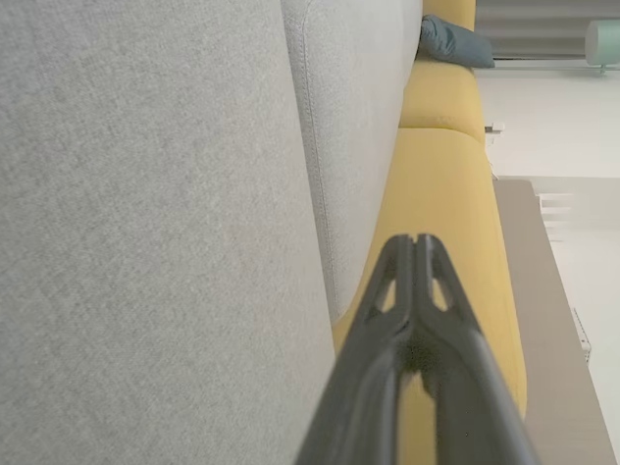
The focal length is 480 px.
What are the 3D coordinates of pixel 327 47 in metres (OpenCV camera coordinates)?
(0.022, -0.243, 0.625)

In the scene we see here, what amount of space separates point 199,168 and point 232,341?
0.337 ft

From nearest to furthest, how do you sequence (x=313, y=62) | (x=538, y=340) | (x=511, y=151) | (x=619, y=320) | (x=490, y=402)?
(x=490, y=402)
(x=313, y=62)
(x=538, y=340)
(x=619, y=320)
(x=511, y=151)

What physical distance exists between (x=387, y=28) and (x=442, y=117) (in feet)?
2.449

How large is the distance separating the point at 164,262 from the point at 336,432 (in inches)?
7.12

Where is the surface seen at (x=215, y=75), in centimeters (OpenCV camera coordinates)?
(-5.0, -8.5, 26.9)

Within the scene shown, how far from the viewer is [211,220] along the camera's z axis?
267 millimetres

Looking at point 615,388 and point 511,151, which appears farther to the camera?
point 511,151

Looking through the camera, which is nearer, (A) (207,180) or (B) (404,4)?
(A) (207,180)

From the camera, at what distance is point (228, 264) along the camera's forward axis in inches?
11.33

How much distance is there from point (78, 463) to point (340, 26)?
0.626 meters

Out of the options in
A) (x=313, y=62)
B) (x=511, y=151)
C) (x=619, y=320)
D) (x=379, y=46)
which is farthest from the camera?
(x=511, y=151)

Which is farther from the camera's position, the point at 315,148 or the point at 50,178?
the point at 315,148

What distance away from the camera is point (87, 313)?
19.1cm

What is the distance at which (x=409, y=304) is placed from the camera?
0.266 feet

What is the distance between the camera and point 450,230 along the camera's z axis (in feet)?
3.740

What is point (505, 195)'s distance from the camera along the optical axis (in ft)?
6.050

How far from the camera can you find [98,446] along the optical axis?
0.656 feet

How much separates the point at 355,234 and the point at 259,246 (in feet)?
1.632

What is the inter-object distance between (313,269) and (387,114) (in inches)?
26.96

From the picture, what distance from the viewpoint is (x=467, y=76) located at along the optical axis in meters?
2.230

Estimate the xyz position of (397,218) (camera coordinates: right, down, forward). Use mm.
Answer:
(222, -36, 1203)

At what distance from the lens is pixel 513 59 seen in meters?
3.508
